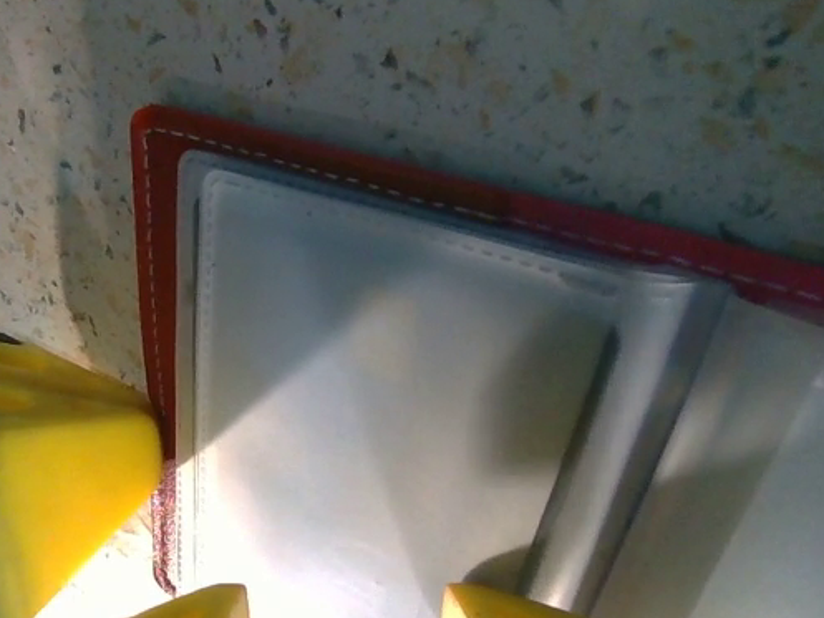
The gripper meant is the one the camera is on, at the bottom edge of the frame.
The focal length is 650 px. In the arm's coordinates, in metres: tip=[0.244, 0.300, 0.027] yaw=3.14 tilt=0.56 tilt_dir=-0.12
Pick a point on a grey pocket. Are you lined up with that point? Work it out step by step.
Grey pocket: pixel (385, 453)
Where the gripper would land: (382, 572)
Offset right in the image ≈ 0.001 m
Offset up in the image ≈ 0.022 m
Image right, in the arm's axes = (cos(yaw), sin(yaw)) = (cos(3.14), sin(3.14)) = (-1.000, 0.002)
Image up, in the arm's axes = (-sin(yaw), cos(yaw)) = (-0.002, -1.000)
Move = offset right * image right + offset up * image up = 0.001 * (-1.000, 0.002) + 0.022 * (-0.002, -1.000) = (-0.001, -0.022) m
New position = tip + move = (0.244, 0.300) + (-0.001, -0.022) = (0.243, 0.278) m
Length of the move = sqrt((-0.001)^2 + (-0.022)^2) = 0.022 m
Lined up (within 0.02 m)? 0.022 >= 0.02, so no
